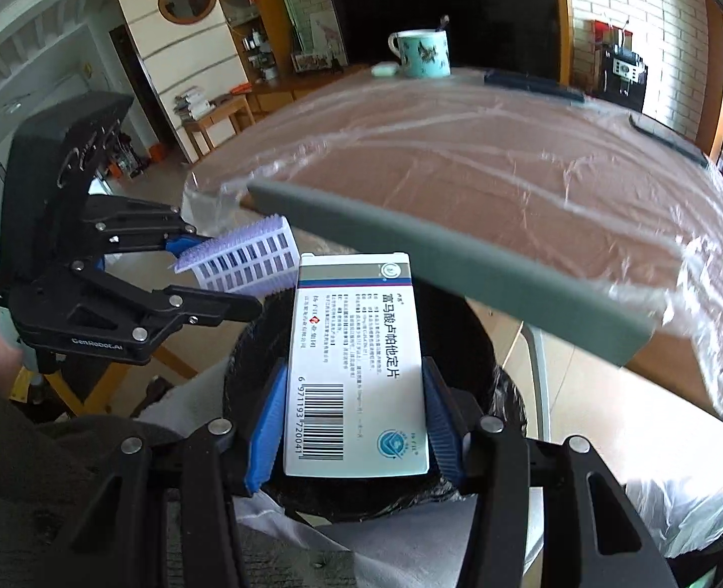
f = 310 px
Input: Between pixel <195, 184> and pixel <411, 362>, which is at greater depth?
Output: Pixel <195, 184> is further away.
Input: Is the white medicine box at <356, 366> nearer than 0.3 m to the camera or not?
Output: yes
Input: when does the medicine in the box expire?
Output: can't tell from this photo
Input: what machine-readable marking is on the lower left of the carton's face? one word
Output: barcode
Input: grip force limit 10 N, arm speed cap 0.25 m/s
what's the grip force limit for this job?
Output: The grip force limit is 10 N.
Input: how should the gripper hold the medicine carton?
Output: Grip it gently by its sides so the thin cardboard doesn't get crushed.
